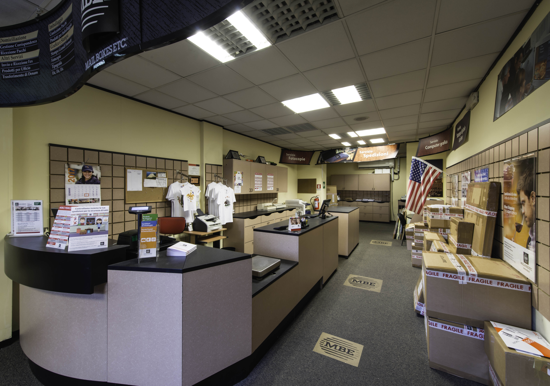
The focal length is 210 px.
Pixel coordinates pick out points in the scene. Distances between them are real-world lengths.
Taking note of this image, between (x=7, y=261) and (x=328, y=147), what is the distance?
6.86 meters

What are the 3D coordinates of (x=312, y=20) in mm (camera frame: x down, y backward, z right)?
(-1407, -1727, 304)

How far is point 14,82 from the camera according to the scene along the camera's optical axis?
4.65 ft

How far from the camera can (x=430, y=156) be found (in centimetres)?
543

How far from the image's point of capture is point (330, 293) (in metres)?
3.03

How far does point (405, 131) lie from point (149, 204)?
18.3 ft

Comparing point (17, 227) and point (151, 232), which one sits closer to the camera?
point (151, 232)

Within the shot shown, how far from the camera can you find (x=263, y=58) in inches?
87.5

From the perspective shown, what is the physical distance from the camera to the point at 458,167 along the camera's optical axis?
3523mm

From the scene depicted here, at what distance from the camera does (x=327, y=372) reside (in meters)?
1.71

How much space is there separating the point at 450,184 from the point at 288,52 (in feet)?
13.2

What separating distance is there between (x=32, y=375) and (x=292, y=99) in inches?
158

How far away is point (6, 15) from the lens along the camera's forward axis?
1.83 m

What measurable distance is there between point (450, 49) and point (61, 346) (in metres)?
4.13

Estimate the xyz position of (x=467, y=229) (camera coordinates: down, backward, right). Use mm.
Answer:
(371, -2180, 1975)

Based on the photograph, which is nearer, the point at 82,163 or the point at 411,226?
the point at 82,163

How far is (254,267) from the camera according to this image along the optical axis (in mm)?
2043

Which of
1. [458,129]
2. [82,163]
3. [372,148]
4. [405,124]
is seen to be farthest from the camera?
[372,148]

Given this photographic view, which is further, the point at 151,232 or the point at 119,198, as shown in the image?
the point at 119,198

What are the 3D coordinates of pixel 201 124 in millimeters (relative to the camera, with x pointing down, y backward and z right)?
(-1389, -4281, -1477)

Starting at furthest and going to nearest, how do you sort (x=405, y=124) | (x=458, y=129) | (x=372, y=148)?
(x=372, y=148), (x=405, y=124), (x=458, y=129)

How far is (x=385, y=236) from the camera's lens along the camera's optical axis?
6559 mm

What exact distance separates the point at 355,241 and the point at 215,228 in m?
3.37
